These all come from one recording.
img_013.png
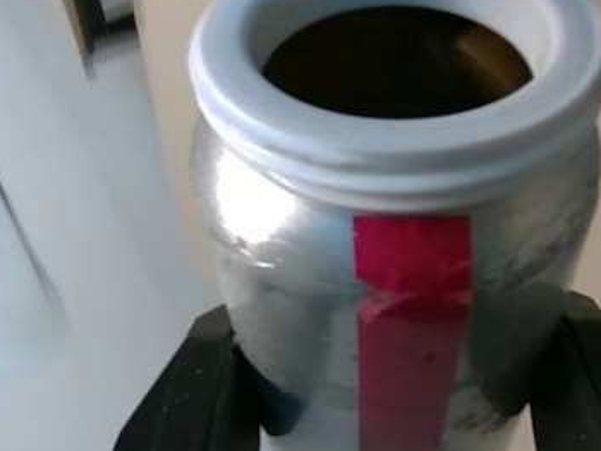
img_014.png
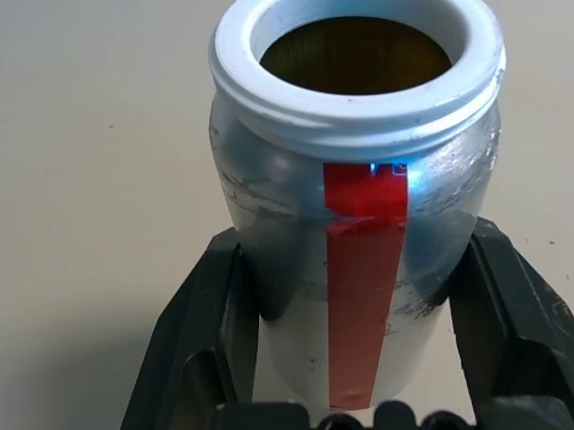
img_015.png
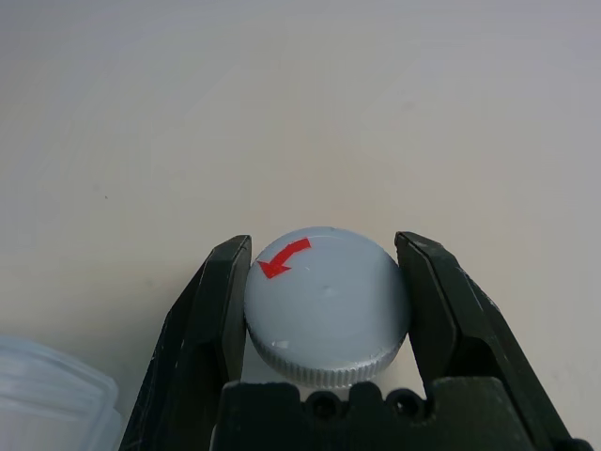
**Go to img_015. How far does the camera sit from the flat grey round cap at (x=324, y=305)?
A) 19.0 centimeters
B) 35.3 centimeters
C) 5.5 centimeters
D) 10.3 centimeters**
D

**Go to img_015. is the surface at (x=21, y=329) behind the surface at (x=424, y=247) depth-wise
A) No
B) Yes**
B

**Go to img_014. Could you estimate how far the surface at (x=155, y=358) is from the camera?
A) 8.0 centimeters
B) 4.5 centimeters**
A

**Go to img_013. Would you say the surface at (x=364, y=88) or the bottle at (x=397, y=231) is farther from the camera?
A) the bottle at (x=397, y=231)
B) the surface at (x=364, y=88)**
B

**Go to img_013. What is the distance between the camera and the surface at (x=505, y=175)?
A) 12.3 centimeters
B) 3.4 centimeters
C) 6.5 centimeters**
C

